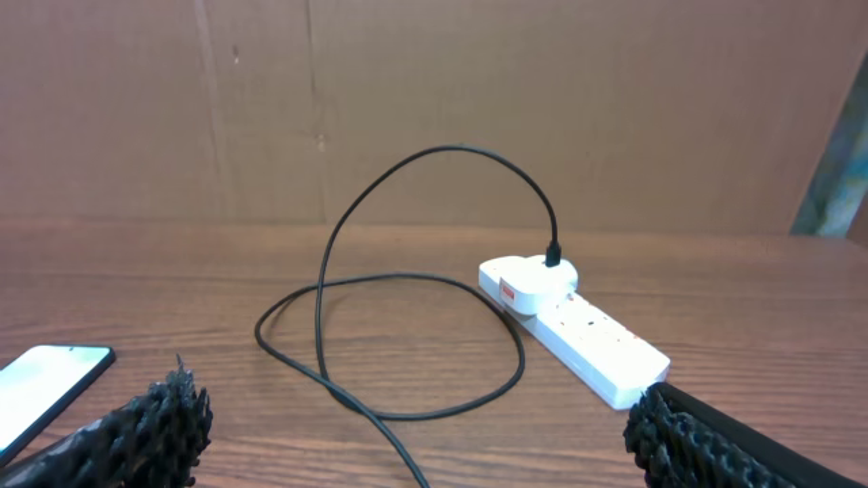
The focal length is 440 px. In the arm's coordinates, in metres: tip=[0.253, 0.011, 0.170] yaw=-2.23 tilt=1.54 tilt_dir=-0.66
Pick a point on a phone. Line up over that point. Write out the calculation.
Phone: pixel (52, 372)
Where the gripper would land: below the picture
Offset right in the picture ≈ -0.301 m
Offset up in the picture ≈ 0.191 m
Picture right, in the arm's axes = (cos(yaw), sin(yaw)) = (cos(-2.23), sin(-2.23)) = (-0.612, -0.790)
Picture up, in the arm's axes = (-sin(yaw), cos(yaw)) = (0.790, -0.612)
Move = offset right · picture right + offset up · picture up = -0.301 · (-0.612, -0.790) + 0.191 · (0.790, -0.612) = (0.335, 0.121) m
Goal = tip + move = (0.253, 0.011) + (0.335, 0.121) = (0.588, 0.132) m
Distance to move = √(0.335² + 0.121²) = 0.356 m
Lined up before moving (within 0.02 m)? 0.356 ≥ 0.02, so no
